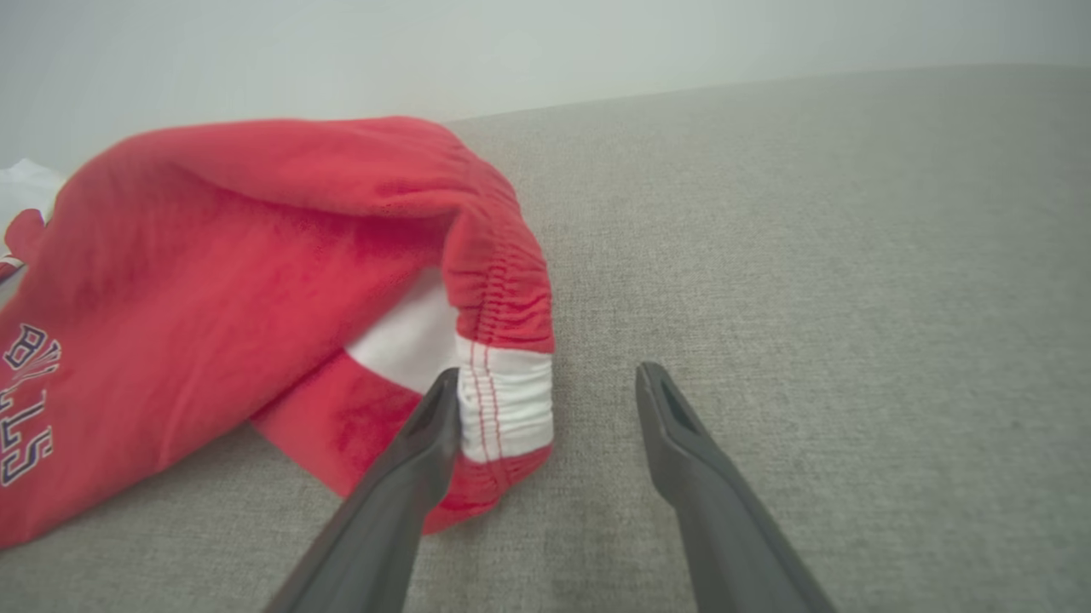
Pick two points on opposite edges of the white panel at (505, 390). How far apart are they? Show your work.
Actual size ≈ 2.5 cm
Opposite edges: (504, 349), (507, 458)
Size in the image = √((507 − 504)² + (458 − 349)²) = 109 px
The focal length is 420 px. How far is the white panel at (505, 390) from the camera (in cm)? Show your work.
Depth = focal length × actual size / size in the image = 420 × 2.5 / 109 = 9.6 cm
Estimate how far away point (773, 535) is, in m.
0.063
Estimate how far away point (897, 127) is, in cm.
21.5
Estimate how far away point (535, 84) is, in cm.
49.6
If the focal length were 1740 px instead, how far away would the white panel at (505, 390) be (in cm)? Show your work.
Depth = focal length × actual size / size in the image = 1740 × 2.5 / 109 = 39.9 cm
